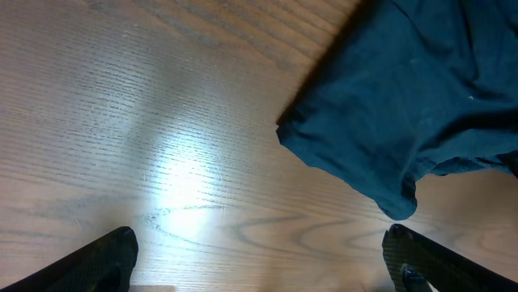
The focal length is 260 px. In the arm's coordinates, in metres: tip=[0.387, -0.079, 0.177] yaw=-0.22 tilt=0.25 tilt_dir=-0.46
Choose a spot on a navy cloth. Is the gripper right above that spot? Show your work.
Navy cloth: pixel (403, 114)
Where the gripper would land: (214, 87)
Error right in the picture ≈ 0.204 m
Error up in the picture ≈ -0.035 m
Picture right, in the arm's axes = (cos(yaw), sin(yaw)) = (cos(-0.22), sin(-0.22)) = (0.976, -0.218)
Picture up, in the arm's axes = (-sin(yaw), cos(yaw)) = (0.218, 0.976)
Move = error right * picture right + error up * picture up = 0.204 * (0.976, -0.218) + (-0.035) * (0.218, 0.976) = (0.191, -0.079) m
Target = tip + move = (0.387, -0.079) + (0.191, -0.079) = (0.578, -0.158) m
Length of the move = sqrt(0.191^2 + (-0.079)^2) = 0.207 m
Lined up (within 0.02 m)? 0.207 >= 0.02, so no
